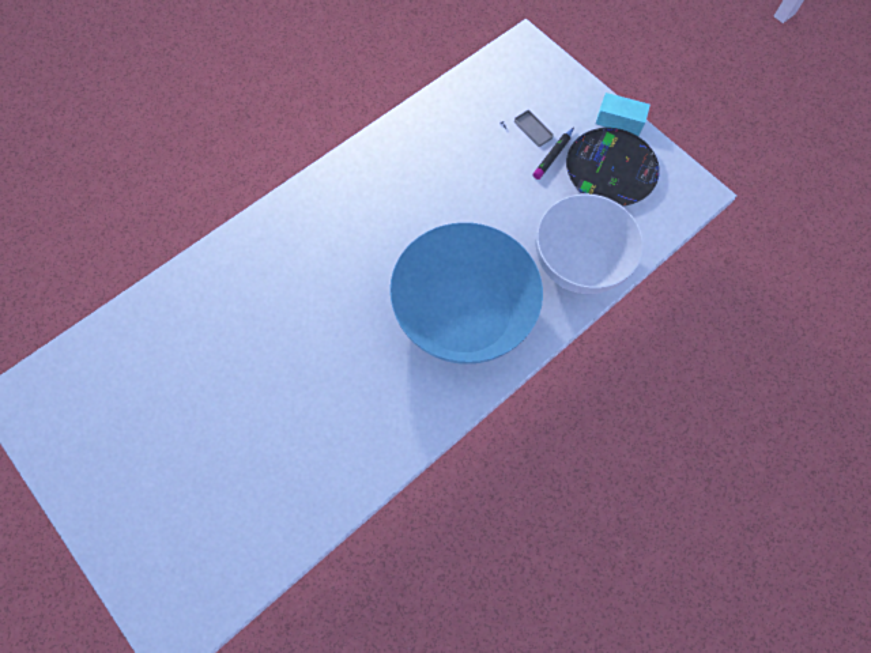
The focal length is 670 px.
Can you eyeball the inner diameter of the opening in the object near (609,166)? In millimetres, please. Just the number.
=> 177
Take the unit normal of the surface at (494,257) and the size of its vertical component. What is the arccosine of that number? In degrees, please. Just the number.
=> 54
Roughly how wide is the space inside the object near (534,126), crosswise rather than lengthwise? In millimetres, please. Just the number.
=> 36
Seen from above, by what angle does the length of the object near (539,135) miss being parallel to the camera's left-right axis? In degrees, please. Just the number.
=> 52
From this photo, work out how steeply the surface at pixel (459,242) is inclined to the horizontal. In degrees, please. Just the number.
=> 60
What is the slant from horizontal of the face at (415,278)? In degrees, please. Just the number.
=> 51
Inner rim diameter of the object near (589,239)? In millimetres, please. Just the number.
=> 178
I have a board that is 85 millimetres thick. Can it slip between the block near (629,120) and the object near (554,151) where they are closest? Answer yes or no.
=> No.
